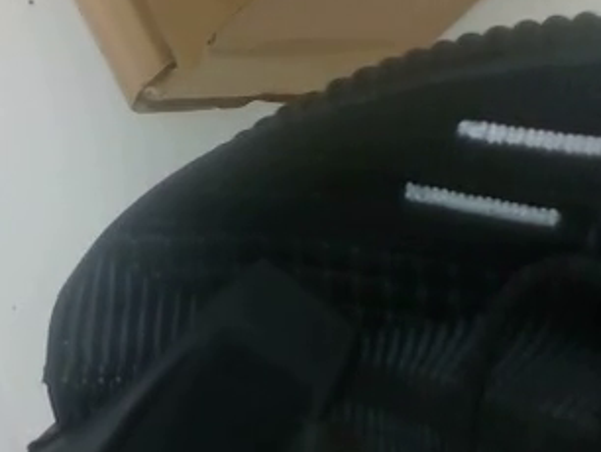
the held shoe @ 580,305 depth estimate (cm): 17.5
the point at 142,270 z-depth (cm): 21.5
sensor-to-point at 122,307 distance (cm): 21.7
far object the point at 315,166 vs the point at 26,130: point at 26,130
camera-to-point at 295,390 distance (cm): 19.8
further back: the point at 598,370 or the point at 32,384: point at 32,384
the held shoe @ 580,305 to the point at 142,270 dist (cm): 8.0
